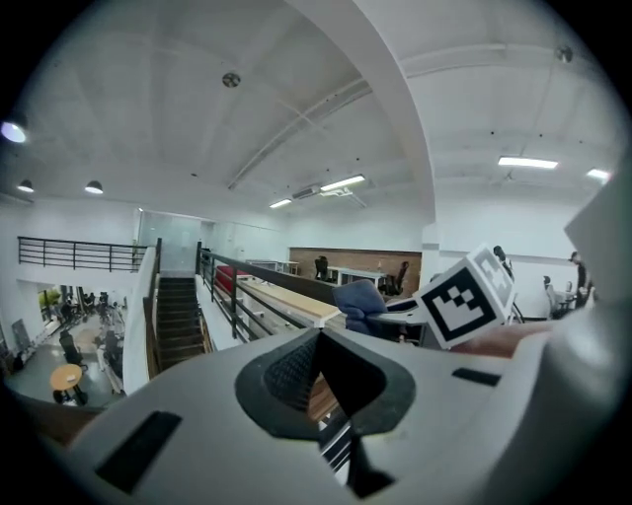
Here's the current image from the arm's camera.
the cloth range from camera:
27 centimeters
